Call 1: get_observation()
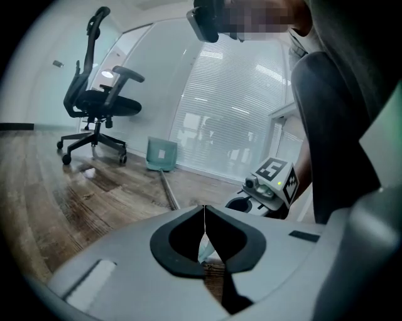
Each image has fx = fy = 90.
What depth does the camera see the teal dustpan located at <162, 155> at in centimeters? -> 71.7 cm
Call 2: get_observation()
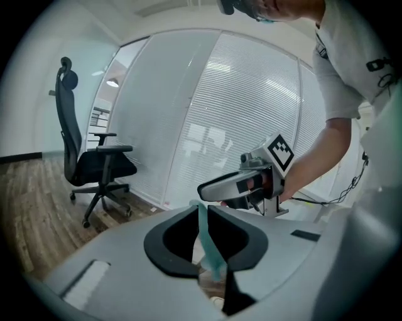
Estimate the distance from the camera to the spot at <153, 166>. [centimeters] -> 93.3 cm
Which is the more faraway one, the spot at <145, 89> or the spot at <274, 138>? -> the spot at <145, 89>
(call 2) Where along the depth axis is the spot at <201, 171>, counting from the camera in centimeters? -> 87.7 cm
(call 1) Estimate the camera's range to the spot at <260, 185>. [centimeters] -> 16.6 cm
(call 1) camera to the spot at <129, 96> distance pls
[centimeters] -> 82.6 cm
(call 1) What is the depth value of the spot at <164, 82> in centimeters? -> 79.9 cm
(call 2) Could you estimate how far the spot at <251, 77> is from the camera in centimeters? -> 72.0 cm
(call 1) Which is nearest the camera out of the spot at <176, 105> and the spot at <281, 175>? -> the spot at <281, 175>
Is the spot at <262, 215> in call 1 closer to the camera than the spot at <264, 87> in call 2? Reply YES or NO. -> YES
